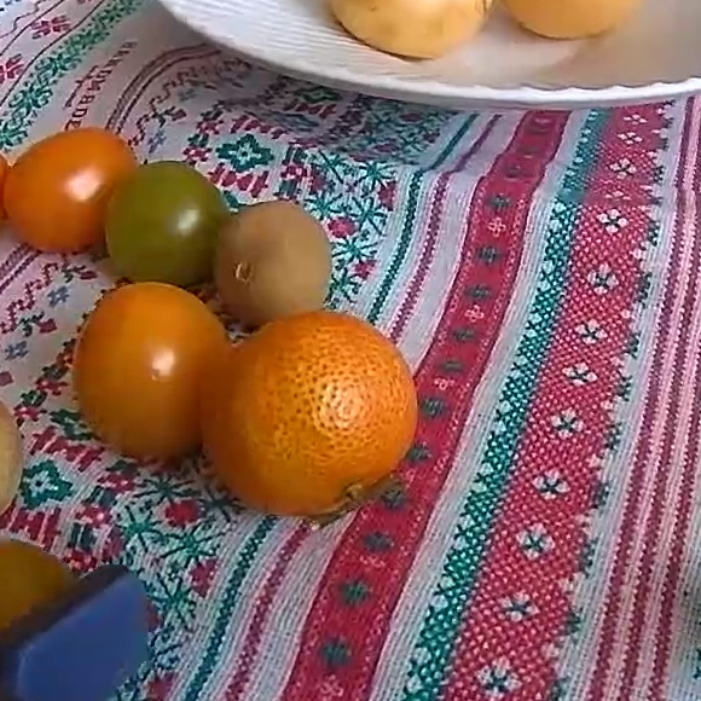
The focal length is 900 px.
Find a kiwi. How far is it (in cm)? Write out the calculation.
Pixel: (271, 260)
Endpoints: (215, 276), (331, 247)
Apparent size = √((331 − 215)² + (276 − 247)²) = 120 px
True size ≈ 2.6 cm
Depth = focal length × true size ÷ apparent size = 900 × 2.6 ÷ 120 = 19.5 cm
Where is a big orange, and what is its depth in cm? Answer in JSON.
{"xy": [311, 411], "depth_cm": 14.6}
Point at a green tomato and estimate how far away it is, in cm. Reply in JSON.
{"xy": [162, 224], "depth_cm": 19.7}
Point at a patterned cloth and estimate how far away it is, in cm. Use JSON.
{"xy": [679, 336], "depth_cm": 19.8}
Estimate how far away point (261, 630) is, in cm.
14.7
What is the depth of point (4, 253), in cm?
21.8
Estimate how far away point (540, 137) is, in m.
0.25
